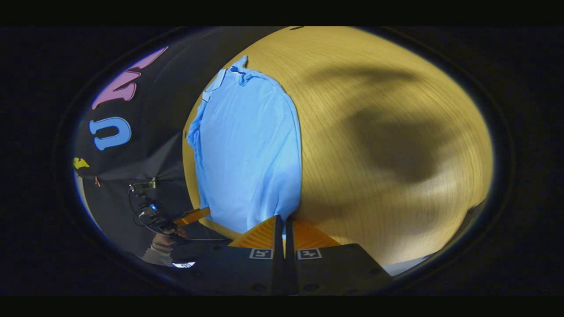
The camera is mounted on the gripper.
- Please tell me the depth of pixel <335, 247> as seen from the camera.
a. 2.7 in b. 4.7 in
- a.
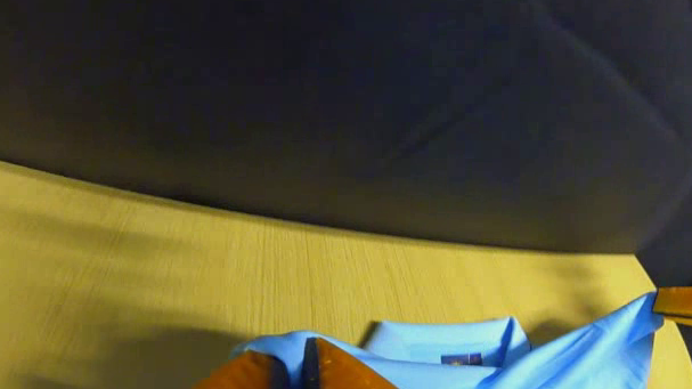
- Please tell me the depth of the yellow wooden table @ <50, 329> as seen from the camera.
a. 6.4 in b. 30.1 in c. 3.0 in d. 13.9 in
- a.
